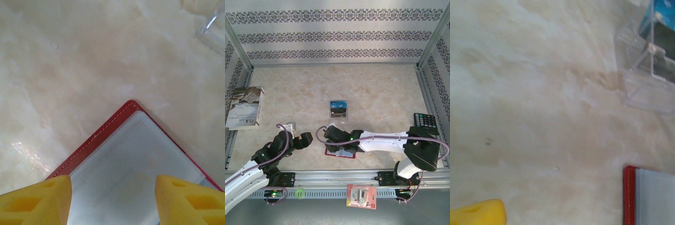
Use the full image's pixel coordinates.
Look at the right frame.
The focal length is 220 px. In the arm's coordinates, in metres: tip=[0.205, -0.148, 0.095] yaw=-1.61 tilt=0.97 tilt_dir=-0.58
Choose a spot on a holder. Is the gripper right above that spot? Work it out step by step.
Holder: at (654, 218)
Where the gripper would land: (522, 208)
Offset right in the picture ≈ 0.134 m
Offset up in the picture ≈ -0.009 m
Picture right, in the arm's axes = (cos(yaw), sin(yaw)) = (cos(-1.61), sin(-1.61)) = (-0.039, -0.999)
Picture up, in the arm's axes = (-sin(yaw), cos(yaw)) = (0.999, -0.039)
Move = offset right * picture right + offset up * picture up = 0.134 * (-0.039, -0.999) + (-0.009) * (0.999, -0.039) = (-0.014, -0.134) m
Target = tip + move = (0.205, -0.148) + (-0.014, -0.134) = (0.191, -0.282) m
Length of the move = sqrt((-0.014)^2 + (-0.134)^2) = 0.135 m
Lined up (within 0.02 m)? 0.135 >= 0.02, so no
